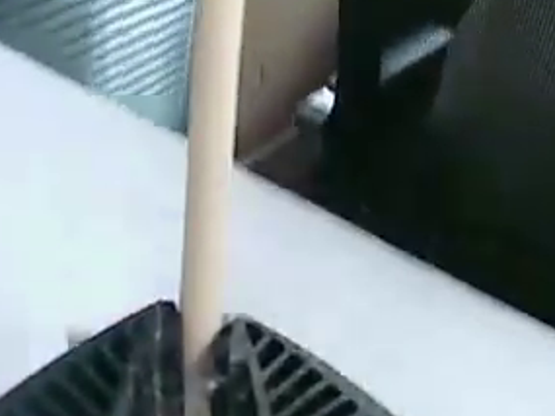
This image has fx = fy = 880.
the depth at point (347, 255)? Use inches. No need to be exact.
about 17 inches
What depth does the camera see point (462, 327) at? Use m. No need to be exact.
about 0.41 metres
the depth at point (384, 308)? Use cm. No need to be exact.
about 42 centimetres
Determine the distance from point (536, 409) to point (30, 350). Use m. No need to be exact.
about 0.22 metres
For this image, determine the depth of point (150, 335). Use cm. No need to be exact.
about 12 centimetres
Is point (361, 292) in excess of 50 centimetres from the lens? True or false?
false
